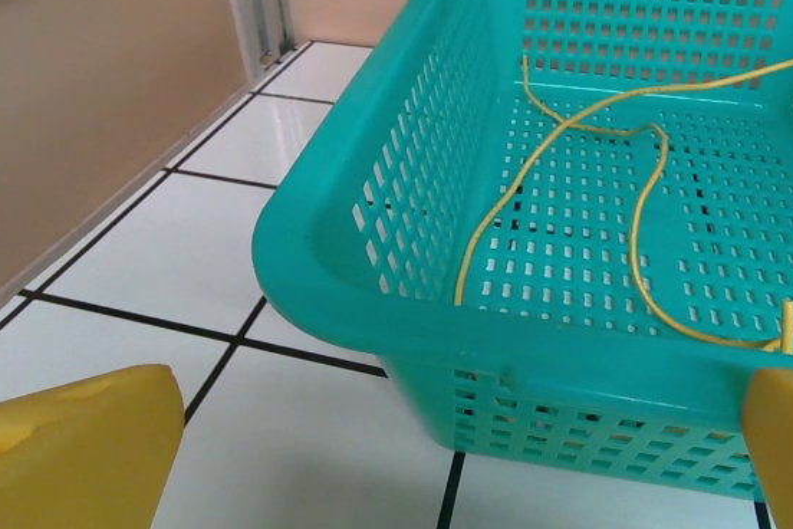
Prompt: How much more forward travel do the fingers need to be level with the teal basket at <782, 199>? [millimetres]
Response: 206

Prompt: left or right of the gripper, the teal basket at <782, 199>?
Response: right

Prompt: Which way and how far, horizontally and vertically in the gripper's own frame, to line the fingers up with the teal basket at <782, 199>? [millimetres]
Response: right: 177, down: 70

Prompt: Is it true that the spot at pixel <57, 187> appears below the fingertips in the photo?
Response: no

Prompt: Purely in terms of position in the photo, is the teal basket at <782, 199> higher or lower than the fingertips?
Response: higher

